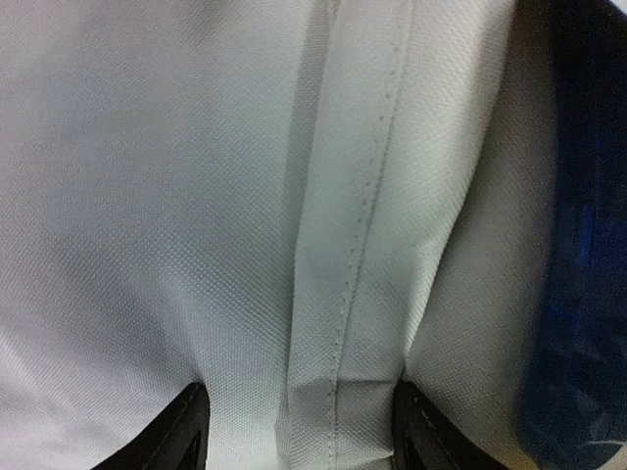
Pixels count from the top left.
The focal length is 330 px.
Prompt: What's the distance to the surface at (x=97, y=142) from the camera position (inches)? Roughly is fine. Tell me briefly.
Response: 3 inches from the camera.

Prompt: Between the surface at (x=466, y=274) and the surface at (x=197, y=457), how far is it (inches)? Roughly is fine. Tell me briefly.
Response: 4 inches or so.

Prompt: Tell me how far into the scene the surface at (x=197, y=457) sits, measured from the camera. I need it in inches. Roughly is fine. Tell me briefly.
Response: Looks like 3 inches.

